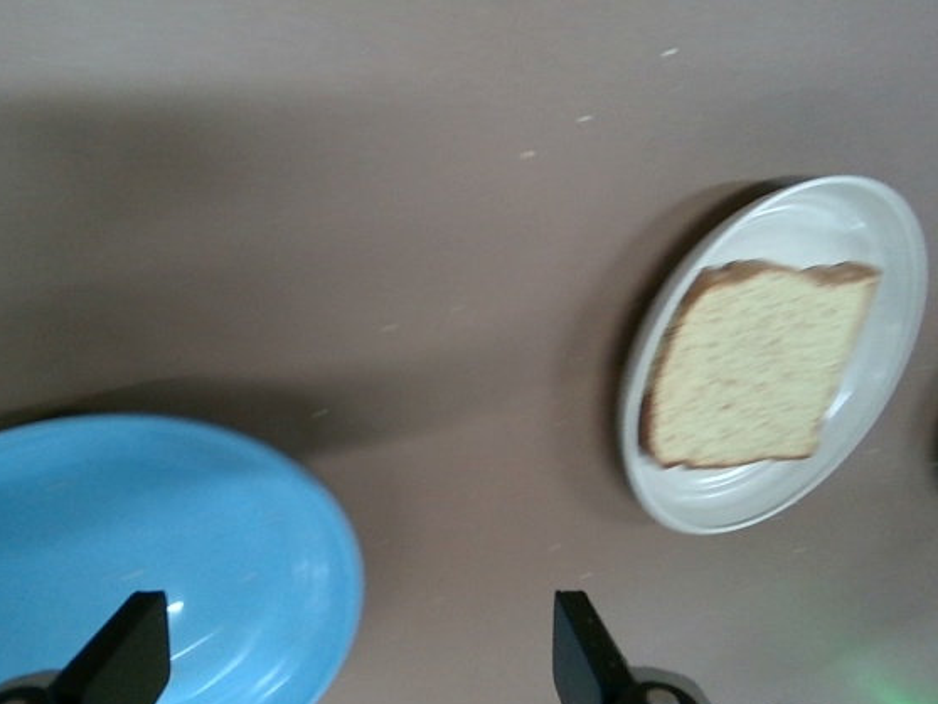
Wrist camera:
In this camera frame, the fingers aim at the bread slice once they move up.
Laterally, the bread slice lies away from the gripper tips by 18.9 cm to the right.
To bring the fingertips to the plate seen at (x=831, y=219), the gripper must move 22.4 cm to the right, 11.7 cm up and 17.1 cm forward.
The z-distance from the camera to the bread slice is 32.7 cm.
